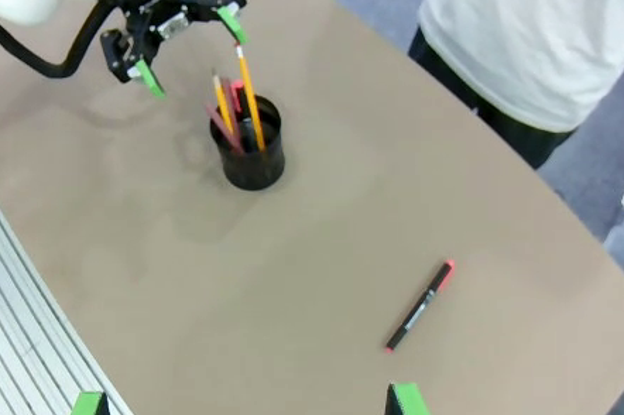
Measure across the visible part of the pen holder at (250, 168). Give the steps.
Physical size ≈ 12.1 cm
Opposite edges: (242, 95), (252, 190)
Size in pixels = √((252 − 242)² + (190 − 95)²) = 96 px
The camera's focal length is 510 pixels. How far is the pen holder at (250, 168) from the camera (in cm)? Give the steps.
Depth = focal length × physical size ÷ size in pixels = 510 × 12.1 ÷ 96 = 64.3 cm
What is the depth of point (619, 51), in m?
0.542
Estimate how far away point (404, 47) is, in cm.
180.1
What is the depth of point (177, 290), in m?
0.626
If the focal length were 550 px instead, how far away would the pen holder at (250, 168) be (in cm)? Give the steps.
Depth = focal length × physical size ÷ size in pixels = 550 × 12.1 ÷ 96 = 69.3 cm
